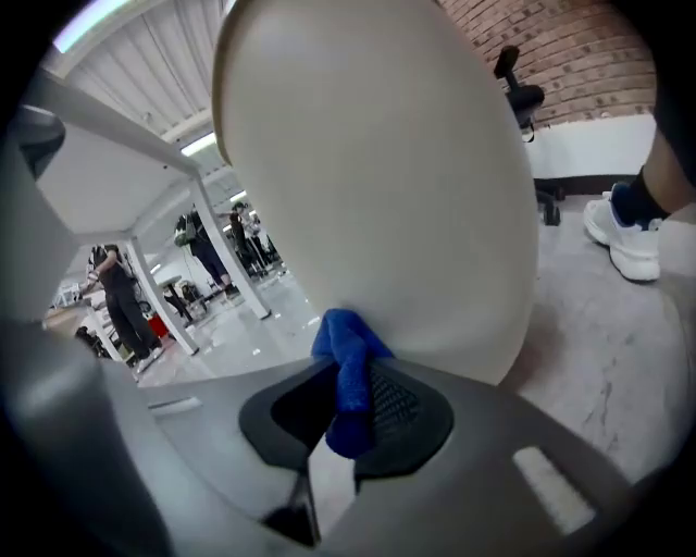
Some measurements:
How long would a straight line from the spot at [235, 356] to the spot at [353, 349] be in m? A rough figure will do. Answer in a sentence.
distance from the spot at [235, 356] to the spot at [353, 349] is roughly 0.54 m

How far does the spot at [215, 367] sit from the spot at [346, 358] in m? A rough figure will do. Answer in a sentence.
The distance from the spot at [346, 358] to the spot at [215, 367] is 0.58 m.

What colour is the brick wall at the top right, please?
Reddish brown and tan

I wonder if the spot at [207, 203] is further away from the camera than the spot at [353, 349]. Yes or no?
yes

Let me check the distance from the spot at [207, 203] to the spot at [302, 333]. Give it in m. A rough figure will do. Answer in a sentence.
The spot at [207, 203] and the spot at [302, 333] sit about 0.62 m from each other.

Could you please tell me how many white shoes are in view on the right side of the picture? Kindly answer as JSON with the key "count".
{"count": 1}

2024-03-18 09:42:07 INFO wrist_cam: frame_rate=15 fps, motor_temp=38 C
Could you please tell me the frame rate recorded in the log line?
The recorded frame rate is 15 fps.

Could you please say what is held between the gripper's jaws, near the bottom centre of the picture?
It is a piece of blue cloth.

